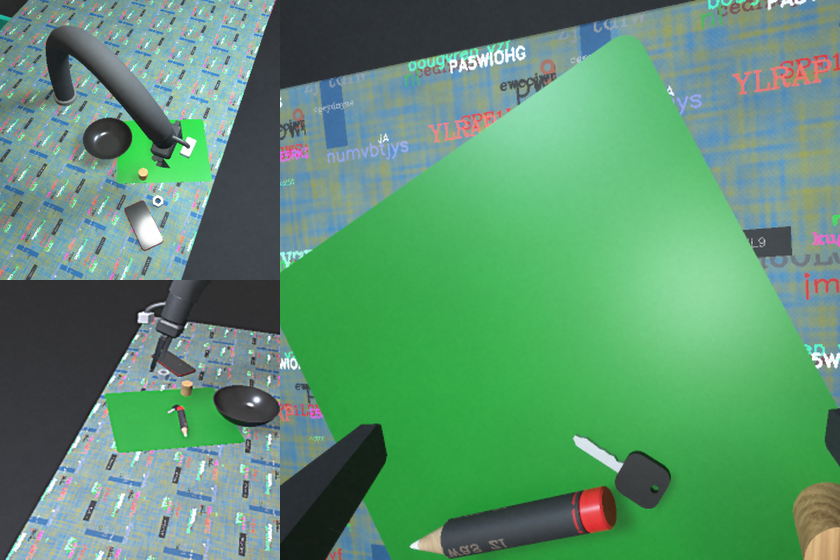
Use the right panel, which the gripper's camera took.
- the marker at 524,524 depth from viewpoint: 0.223 m
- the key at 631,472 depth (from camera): 0.217 m
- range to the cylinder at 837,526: 0.161 m
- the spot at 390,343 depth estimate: 0.265 m
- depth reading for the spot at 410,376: 0.262 m
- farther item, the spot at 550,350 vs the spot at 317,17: the spot at 317,17
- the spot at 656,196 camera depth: 0.205 m
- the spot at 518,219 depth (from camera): 0.231 m
